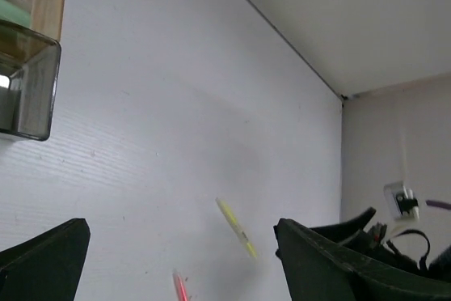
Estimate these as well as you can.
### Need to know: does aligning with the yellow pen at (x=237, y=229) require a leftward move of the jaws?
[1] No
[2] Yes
1

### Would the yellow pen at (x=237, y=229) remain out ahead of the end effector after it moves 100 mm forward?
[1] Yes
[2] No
1

